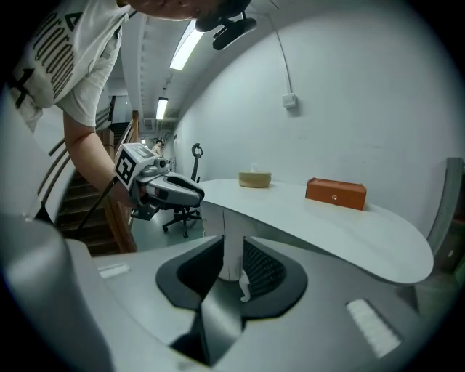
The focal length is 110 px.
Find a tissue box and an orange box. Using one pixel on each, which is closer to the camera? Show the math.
Tissue box: at (253, 178), depth ≈ 66.2 cm
Orange box: at (336, 193), depth ≈ 34.9 cm
Comparison: 34.9 < 66.2
Closer: orange box
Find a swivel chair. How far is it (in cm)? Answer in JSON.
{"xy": [181, 215], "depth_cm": 149.3}
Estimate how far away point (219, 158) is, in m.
1.429
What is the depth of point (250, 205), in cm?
41.9
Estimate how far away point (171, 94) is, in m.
1.990
